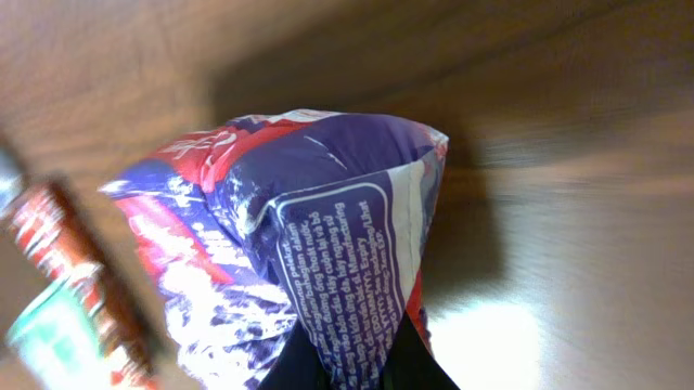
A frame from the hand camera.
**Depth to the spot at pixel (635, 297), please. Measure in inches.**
4.8in.

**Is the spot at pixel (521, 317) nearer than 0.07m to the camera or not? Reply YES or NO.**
NO.

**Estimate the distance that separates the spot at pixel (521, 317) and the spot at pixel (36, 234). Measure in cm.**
30.9cm.

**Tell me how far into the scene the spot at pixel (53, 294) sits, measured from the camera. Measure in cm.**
27.2cm.

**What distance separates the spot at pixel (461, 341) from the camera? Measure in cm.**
15.9cm.

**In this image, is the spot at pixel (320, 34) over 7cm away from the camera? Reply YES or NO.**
YES.

